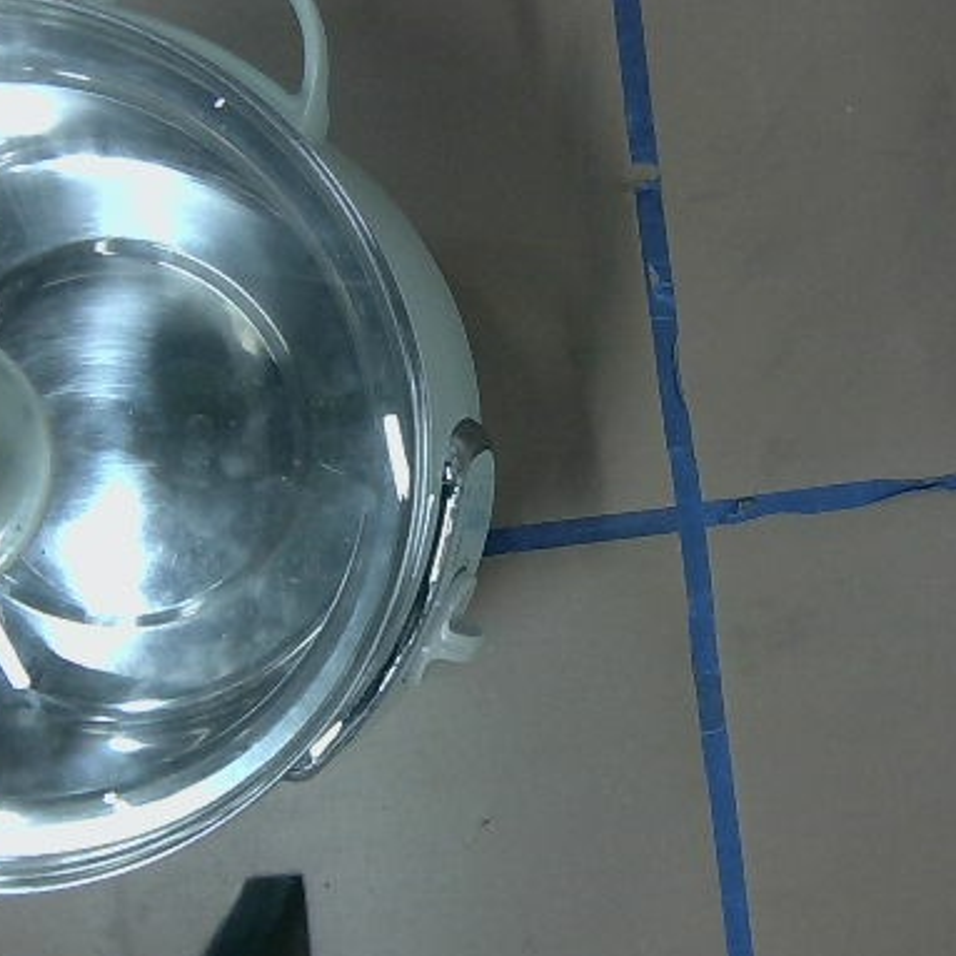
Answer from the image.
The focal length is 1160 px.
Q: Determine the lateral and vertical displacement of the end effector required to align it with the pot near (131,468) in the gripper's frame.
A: Shift 14.1 centimeters to the left and 3.9 centimeters up.
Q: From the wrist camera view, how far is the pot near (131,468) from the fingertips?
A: I'd put it at 23.7 centimeters.
